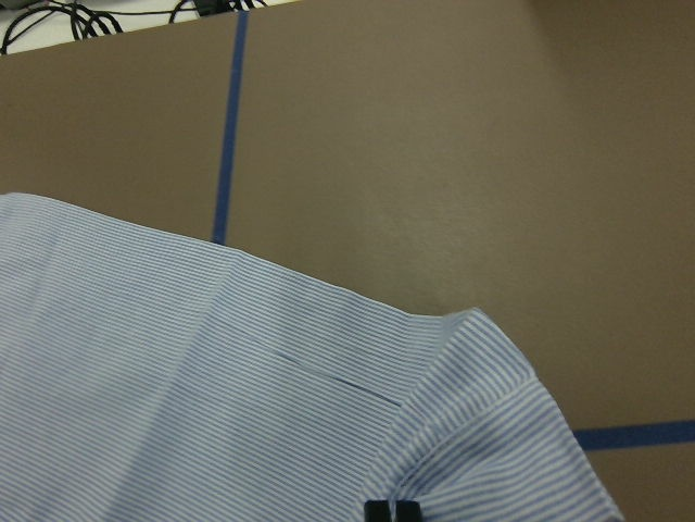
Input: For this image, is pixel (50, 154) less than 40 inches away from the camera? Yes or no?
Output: yes
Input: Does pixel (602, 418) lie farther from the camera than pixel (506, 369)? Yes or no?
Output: yes
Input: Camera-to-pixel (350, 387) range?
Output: 10.7 inches
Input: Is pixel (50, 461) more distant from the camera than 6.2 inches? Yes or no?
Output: yes
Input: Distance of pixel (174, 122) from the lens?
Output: 15.9 inches
